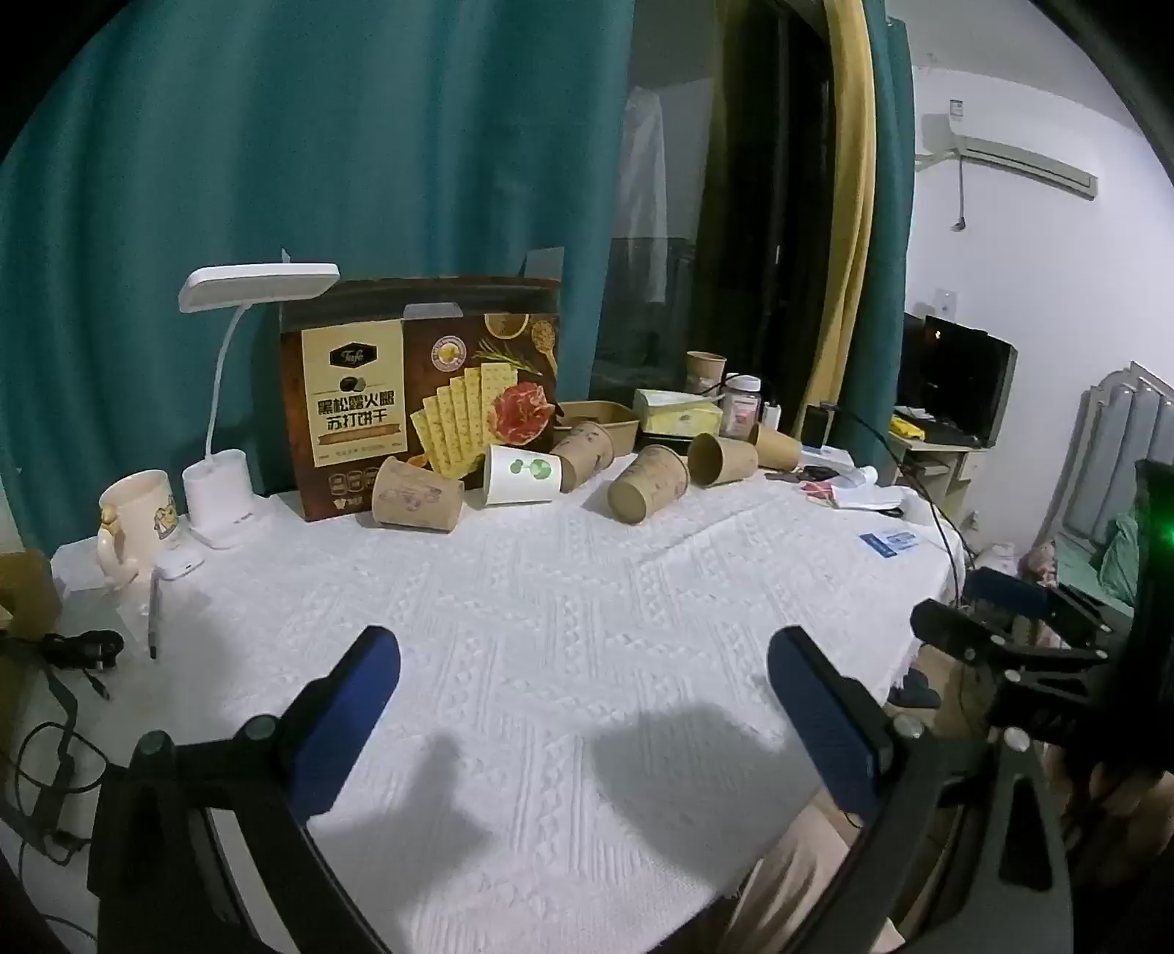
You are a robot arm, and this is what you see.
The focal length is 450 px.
Relative to the white desk lamp, tell me if the white paper cup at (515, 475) is right or left in the image.
Right

Is the white paper cup too wide for fingers limited to a 4.7 centimeters opening?
Yes

